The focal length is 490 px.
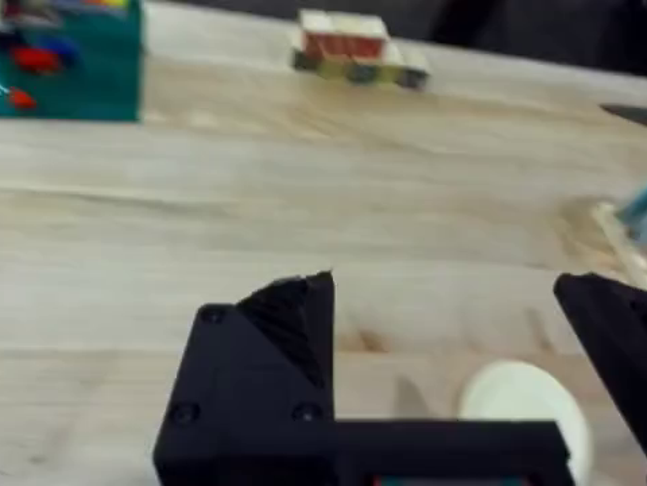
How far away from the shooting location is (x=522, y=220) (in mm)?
519

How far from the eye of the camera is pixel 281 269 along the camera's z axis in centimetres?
43.6

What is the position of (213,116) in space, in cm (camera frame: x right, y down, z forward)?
(-11.1, -12.8, 50.4)

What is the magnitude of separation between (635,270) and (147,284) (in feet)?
1.58

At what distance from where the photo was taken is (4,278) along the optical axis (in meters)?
0.39

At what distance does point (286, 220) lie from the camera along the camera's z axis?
0.46 metres

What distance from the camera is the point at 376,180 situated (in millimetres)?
506

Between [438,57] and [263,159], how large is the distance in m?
0.29

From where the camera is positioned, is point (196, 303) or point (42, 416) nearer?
point (42, 416)

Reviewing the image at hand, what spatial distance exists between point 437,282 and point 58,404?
32.5cm

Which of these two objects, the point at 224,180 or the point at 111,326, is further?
the point at 224,180

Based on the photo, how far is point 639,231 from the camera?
0.48m

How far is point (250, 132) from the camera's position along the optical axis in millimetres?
502

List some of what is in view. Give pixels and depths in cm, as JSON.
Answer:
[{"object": "cream plate", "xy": [526, 404], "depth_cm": 41.8}]

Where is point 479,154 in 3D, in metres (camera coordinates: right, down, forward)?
(0.177, -0.100, 0.553)

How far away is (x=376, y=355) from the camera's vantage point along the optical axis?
16.35 inches

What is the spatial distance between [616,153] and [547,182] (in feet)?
0.41

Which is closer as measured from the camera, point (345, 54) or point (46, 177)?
point (46, 177)
